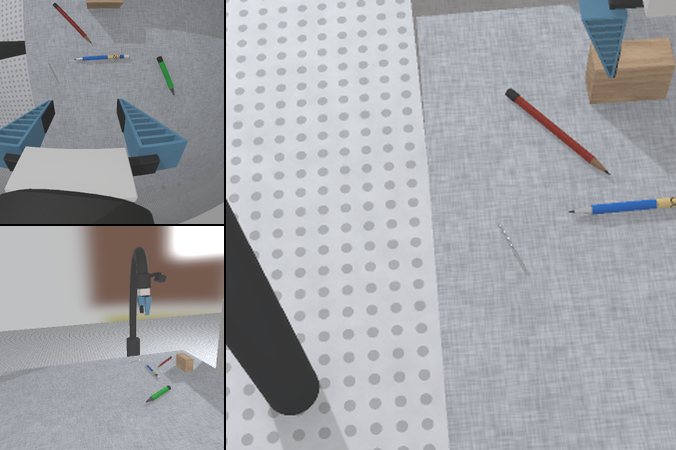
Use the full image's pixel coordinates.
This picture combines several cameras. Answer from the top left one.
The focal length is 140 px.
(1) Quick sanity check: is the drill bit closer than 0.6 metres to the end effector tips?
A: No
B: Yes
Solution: B
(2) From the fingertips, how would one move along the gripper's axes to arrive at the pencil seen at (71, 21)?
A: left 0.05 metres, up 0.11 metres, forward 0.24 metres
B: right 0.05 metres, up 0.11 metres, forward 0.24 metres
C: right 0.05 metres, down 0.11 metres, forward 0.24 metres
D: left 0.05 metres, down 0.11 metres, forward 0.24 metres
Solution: A
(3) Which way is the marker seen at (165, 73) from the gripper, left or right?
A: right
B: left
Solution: A
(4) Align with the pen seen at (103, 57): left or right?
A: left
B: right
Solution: B
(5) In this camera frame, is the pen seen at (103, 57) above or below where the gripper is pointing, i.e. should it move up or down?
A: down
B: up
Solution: B
